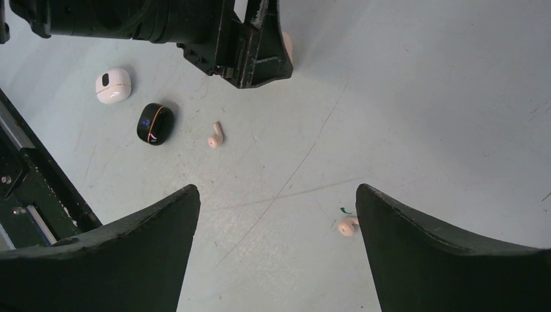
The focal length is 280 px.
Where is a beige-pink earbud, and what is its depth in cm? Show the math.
Position in the image: (217, 139)
Edges: (213, 147), (220, 127)
Size in the image = √((220 − 213)² + (147 − 127)²) = 21 px
Actual size ≈ 2.7 cm
Depth = focal length × actual size / size in the image = 280 × 2.7 / 21 = 36.0 cm
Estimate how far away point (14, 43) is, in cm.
48.9
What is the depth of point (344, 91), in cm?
30.4
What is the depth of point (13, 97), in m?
0.481
